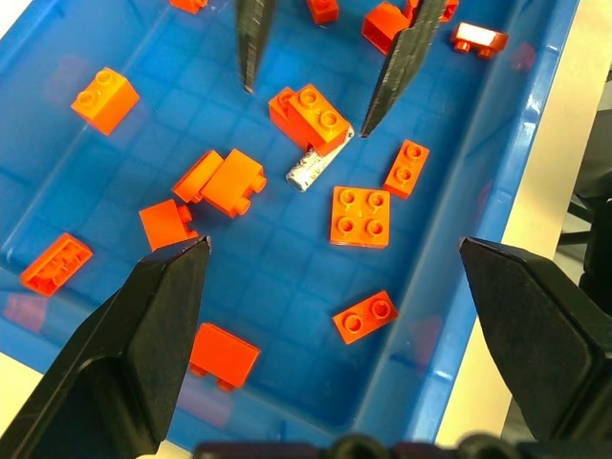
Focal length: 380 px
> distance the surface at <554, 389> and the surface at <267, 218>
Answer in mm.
160 mm
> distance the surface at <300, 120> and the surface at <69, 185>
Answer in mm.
134 mm
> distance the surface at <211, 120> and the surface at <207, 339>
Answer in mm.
124 mm
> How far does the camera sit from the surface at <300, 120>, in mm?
195 mm
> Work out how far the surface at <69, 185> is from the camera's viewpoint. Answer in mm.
209 mm
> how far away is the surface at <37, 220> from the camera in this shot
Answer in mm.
202 mm
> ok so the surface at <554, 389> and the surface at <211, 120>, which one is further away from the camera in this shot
the surface at <211, 120>
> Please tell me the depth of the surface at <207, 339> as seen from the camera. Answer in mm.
182 mm
